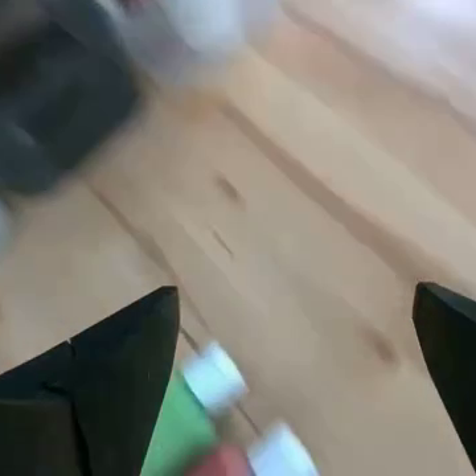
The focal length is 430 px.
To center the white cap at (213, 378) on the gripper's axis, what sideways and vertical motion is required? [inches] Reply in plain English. Shift 1 inch left and 4 inches down.
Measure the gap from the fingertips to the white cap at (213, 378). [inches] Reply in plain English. It's 5 inches.
